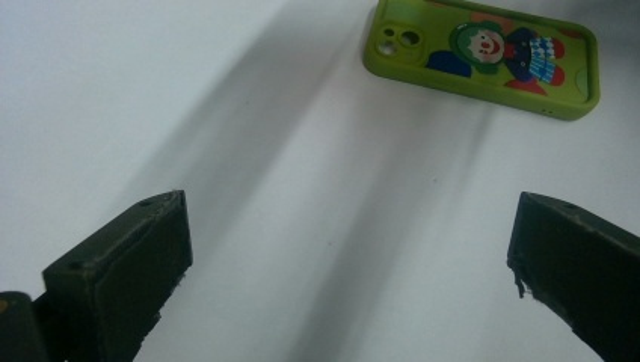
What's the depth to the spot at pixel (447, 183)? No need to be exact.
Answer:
19cm.
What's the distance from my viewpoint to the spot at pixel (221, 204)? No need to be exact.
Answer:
18cm.
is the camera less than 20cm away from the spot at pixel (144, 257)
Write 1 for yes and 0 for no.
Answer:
1
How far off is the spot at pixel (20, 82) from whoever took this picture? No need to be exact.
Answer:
22cm.
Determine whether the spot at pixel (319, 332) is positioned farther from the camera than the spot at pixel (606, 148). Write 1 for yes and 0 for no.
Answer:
0
